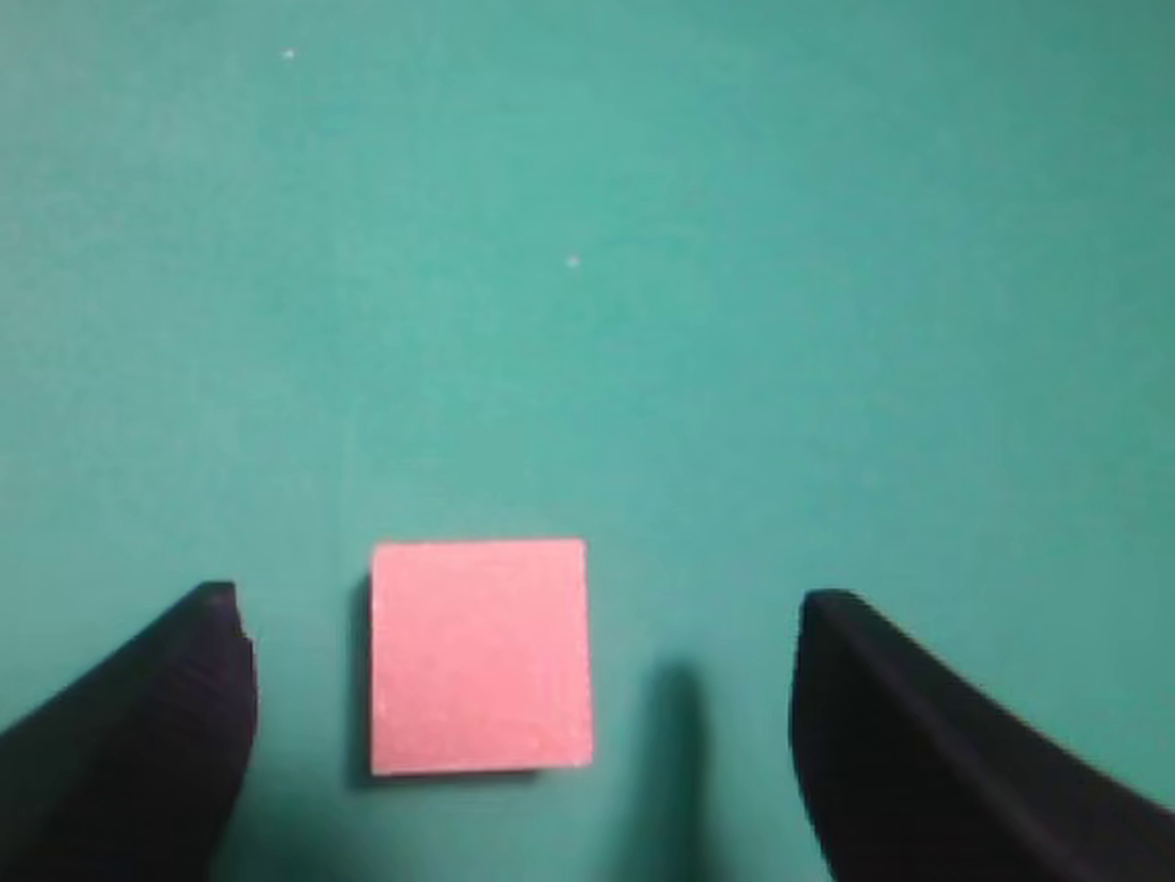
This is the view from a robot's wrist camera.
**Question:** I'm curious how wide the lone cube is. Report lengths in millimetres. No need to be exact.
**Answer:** 32mm.

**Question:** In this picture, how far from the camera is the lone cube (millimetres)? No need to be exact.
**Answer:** 145mm.

